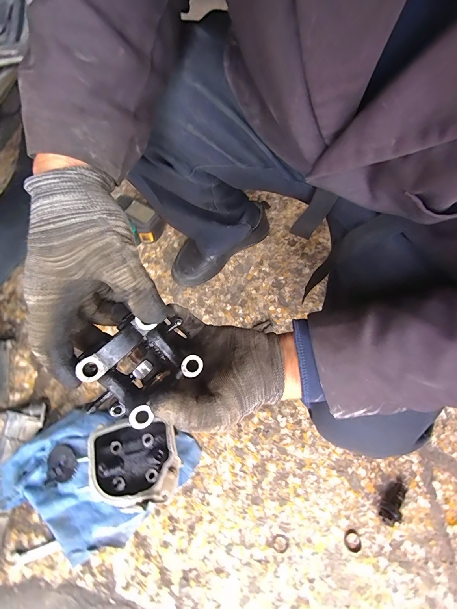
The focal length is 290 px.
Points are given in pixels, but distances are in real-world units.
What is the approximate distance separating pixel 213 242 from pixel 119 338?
396 mm

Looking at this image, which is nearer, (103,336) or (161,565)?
(103,336)

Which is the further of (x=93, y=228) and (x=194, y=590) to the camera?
(x=194, y=590)

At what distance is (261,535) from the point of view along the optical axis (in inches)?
19.38

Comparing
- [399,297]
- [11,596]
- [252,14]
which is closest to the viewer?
[252,14]

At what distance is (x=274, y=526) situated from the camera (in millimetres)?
497

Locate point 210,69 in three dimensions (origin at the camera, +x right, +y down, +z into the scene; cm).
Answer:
(-1.8, -23.9, 29.8)

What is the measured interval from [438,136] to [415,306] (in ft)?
0.449

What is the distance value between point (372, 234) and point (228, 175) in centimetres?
19.6

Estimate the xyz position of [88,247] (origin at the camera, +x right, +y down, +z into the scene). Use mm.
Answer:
(-88, -36, 185)

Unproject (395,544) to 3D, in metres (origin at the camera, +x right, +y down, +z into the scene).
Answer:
(0.278, 0.400, 0.489)

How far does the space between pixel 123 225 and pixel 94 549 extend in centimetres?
53.7

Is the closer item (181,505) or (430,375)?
(430,375)

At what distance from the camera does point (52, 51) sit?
7.45 inches

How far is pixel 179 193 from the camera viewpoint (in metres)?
0.427

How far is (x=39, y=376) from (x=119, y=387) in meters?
0.462

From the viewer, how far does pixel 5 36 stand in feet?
1.695

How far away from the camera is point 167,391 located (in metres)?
0.213

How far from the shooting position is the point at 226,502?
50.7 cm

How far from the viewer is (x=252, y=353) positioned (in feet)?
0.821

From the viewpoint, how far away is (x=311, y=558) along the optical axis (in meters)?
0.479

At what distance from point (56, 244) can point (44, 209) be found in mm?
23

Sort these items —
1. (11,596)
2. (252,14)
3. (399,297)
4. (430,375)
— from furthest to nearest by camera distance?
(11,596) > (399,297) > (430,375) > (252,14)
